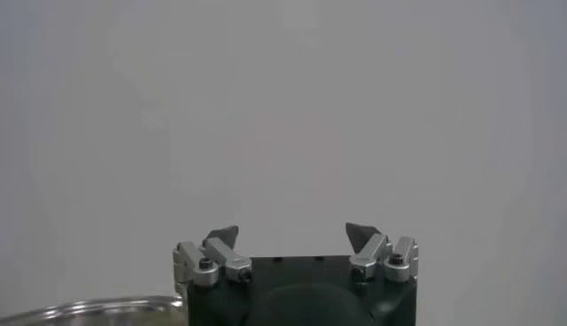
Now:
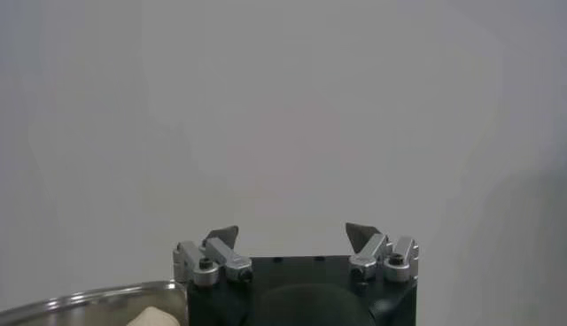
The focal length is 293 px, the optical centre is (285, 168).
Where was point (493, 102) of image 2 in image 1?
out of view
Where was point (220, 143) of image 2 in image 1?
[252, 151]
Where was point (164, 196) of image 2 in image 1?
[189, 205]
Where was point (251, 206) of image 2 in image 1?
[283, 226]
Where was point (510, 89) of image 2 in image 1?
out of view
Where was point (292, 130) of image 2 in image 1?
[338, 141]
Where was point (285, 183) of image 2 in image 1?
[325, 203]
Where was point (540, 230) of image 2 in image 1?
out of view
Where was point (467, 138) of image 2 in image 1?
out of view
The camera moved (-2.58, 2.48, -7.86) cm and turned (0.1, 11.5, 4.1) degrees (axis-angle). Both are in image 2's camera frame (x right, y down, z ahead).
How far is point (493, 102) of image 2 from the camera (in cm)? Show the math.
In image 1: out of view, so can't triangulate
Estimated depth ≈ 54.2 cm
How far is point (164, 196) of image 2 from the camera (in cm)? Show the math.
In image 1: (189, 205)
Lens distortion: small
Without the rotation = (189, 205) rotated by (-0.1, -11.5, -4.1) degrees = (122, 219)
Parallax in x = 122 - 164 = -42 px
Pixels from centre = 122 - 285 = -163 px
Depth = (focal length * move right - pixels from centre * move ahead) / parallax = (293 * (-2.58) - (-163) * (-7.86)) / (-42) = (-755.94 - 1281.18) / (-42) = -2037.12 / (-42) = 48.5 cm
